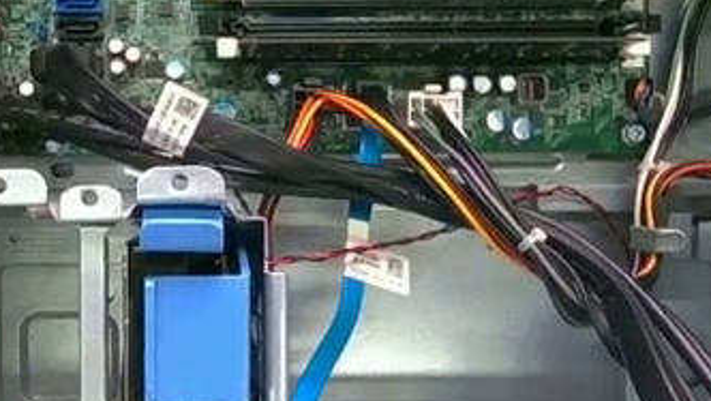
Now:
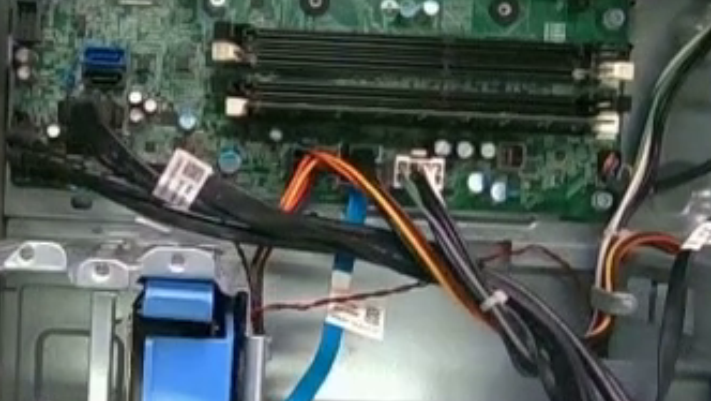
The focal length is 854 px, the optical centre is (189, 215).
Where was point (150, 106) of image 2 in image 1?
[133, 55]
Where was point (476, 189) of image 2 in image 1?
[496, 128]
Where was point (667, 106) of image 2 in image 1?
[697, 26]
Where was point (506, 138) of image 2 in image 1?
[525, 70]
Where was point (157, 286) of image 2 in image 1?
[156, 215]
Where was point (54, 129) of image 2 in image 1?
[27, 87]
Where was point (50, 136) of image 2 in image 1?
[23, 93]
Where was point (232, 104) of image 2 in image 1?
[223, 45]
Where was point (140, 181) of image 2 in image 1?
[127, 126]
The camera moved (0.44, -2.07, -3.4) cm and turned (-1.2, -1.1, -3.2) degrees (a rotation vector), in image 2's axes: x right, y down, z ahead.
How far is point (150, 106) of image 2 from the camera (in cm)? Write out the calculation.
Match in image 1: (133, 55)
Lens distortion: small
With the camera's turn undone = (133, 55) rotated by (1.2, 1.1, 3.2) degrees = (159, 34)
Disparity in y = 34 − 106 = -72 px
Pixels from centre = 34 − 215 = -181 px
Depth = (focal length × move down − pixels from centre × move ahead) / disparity = (854 × (-2.07) − (-181) × (-3.4)) / (-72) = (-1767.78 − 615.4) / (-72) = -2383.18 / (-72) = 33.1 cm
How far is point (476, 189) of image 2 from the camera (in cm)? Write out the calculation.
Match in image 1: (496, 128)
Lens distortion: small
With the camera's turn undone = (496, 128) rotated by (1.2, 1.1, 3.2) degrees = (520, 127)
Disparity in y = 127 − 189 = -62 px
Pixels from centre = 127 − 215 = -88 px
Depth = (focal length × move down − pixels from centre × move ahead) / disparity = (854 × (-2.07) − (-88) × (-3.4)) / (-62) = (-1767.78 − 299.2) / (-62) = -2066.98 / (-62) = 33.3 cm
